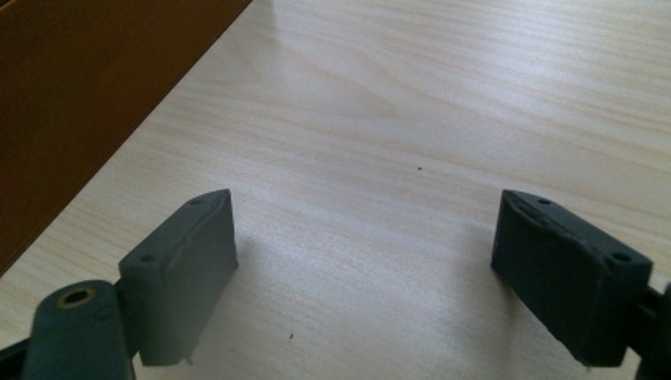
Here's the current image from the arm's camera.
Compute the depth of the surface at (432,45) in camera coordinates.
Around 15 centimetres.
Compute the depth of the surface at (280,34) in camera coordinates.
Around 15 centimetres.
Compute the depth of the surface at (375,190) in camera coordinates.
Around 11 centimetres.
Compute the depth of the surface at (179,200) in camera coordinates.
Around 11 centimetres.
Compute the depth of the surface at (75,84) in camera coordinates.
Around 10 centimetres.
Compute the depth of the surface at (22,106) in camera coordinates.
Around 9 centimetres.
